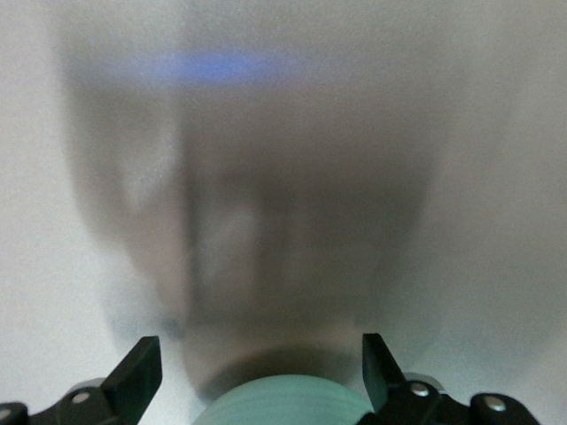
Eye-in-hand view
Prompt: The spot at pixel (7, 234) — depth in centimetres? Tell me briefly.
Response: The camera is 12.6cm from the spot at pixel (7, 234).

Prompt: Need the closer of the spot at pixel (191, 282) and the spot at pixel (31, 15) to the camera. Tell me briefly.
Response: the spot at pixel (31, 15)

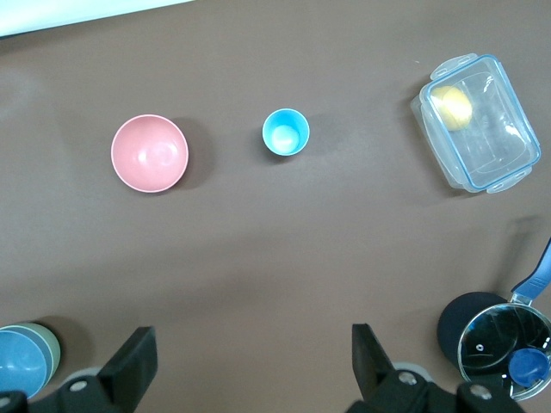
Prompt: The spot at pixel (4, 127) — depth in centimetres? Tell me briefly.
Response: The camera is 62.6cm from the spot at pixel (4, 127).

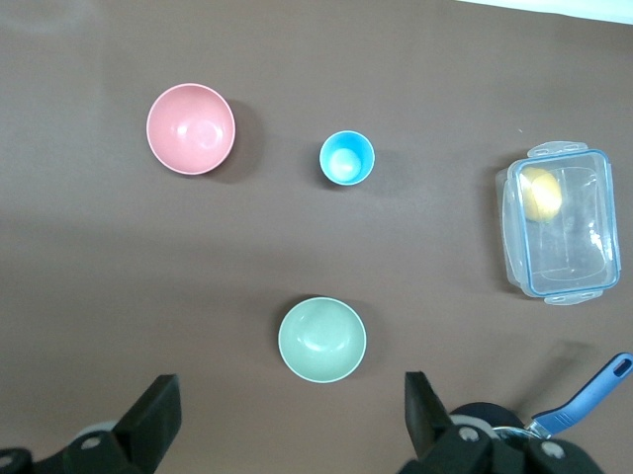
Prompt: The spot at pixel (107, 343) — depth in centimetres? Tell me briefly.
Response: The camera is 65.1cm from the spot at pixel (107, 343).

